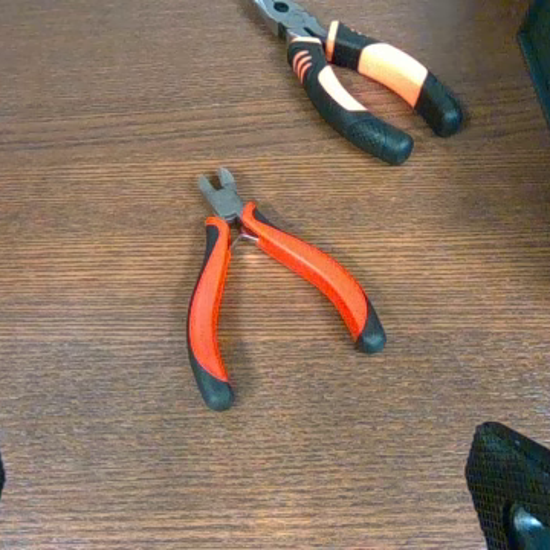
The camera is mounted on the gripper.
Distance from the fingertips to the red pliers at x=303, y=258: 4.6 inches.
